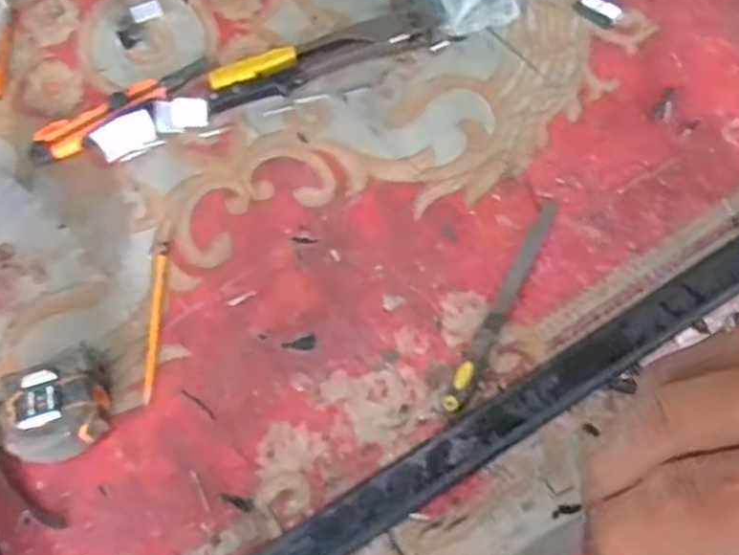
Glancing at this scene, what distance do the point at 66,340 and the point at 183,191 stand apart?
0.178 m

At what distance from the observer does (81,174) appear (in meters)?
0.760

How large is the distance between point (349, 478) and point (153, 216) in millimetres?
317

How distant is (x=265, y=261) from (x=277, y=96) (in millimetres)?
187

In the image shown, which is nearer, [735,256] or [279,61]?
[735,256]

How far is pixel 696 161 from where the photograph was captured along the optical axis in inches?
28.50

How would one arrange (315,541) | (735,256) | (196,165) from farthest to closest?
(196,165)
(735,256)
(315,541)

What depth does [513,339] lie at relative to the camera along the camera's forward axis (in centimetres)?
66.5

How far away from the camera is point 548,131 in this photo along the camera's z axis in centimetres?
75.3

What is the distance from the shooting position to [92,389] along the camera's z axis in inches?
24.86

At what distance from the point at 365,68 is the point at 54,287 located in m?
0.376

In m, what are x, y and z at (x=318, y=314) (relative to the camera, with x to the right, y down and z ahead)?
(-0.046, 0.033, 0.690)

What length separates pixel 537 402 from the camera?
63.5 centimetres

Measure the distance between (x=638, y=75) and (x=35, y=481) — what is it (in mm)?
690

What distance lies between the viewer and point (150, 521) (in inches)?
24.64

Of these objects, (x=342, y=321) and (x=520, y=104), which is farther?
(x=520, y=104)

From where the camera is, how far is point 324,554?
59.2 cm

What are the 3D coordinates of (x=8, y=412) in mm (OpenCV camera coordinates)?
(-288, 108, 616)

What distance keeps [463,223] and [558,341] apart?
0.142 metres

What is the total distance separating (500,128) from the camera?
2.488 feet

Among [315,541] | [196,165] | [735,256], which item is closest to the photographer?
[315,541]

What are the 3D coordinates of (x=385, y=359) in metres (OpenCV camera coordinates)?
(0.015, 0.072, 0.670)
